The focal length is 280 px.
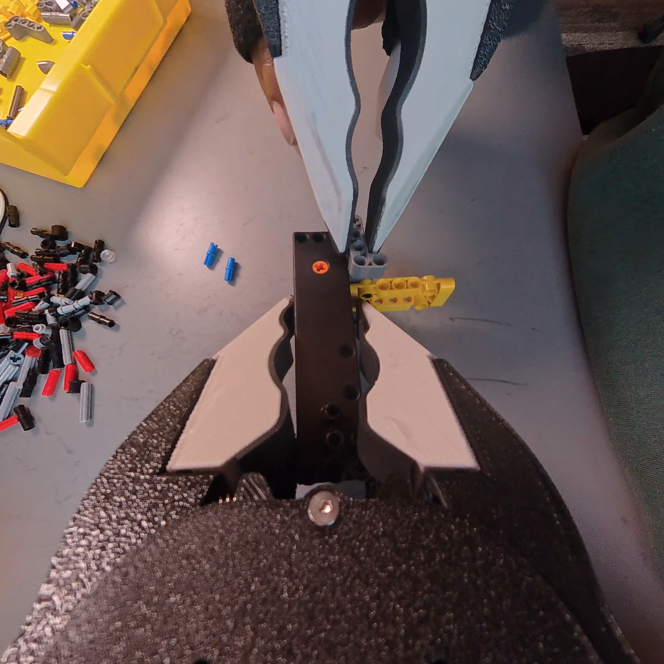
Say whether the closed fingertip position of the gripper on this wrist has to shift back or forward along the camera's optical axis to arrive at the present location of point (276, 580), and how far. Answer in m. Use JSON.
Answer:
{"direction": "back", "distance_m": 0.109}

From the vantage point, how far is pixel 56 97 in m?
0.16

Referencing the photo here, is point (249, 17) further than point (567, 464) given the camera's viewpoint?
No

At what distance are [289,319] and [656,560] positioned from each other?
224 millimetres

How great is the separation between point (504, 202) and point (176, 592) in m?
0.24

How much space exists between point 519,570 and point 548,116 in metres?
0.29

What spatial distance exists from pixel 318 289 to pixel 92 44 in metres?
0.21

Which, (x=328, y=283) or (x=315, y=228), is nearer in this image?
(x=328, y=283)

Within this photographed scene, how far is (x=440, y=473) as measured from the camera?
6.2cm

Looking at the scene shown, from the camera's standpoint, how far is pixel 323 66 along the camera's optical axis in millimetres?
83

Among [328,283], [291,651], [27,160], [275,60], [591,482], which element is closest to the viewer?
[291,651]

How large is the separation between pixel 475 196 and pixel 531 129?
0.07 meters

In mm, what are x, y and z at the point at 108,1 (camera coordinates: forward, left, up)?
(173, 139, 205)

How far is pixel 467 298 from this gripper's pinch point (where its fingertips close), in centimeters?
9.2

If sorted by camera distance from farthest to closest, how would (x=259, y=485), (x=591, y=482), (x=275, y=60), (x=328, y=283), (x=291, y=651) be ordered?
(x=591, y=482)
(x=328, y=283)
(x=275, y=60)
(x=259, y=485)
(x=291, y=651)

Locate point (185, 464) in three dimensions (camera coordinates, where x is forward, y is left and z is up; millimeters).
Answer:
(63, 33, -30)

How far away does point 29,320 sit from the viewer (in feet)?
0.58

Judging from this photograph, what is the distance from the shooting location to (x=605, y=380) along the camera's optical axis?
6.11 inches

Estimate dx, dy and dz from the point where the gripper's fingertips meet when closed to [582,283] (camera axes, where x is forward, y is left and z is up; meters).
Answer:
(0.015, -0.150, 0.015)

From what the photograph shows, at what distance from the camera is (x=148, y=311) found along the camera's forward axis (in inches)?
7.25

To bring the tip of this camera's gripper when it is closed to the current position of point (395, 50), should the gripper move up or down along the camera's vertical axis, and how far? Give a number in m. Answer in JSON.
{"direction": "up", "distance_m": 0.094}

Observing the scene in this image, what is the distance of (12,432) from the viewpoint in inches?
6.65

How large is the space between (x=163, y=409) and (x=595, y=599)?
97mm

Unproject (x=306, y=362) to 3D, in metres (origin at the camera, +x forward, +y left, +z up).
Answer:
(0.106, 0.010, -0.012)

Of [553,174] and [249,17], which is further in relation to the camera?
[553,174]

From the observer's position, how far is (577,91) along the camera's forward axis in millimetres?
276

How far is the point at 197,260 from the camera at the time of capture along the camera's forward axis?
0.19m
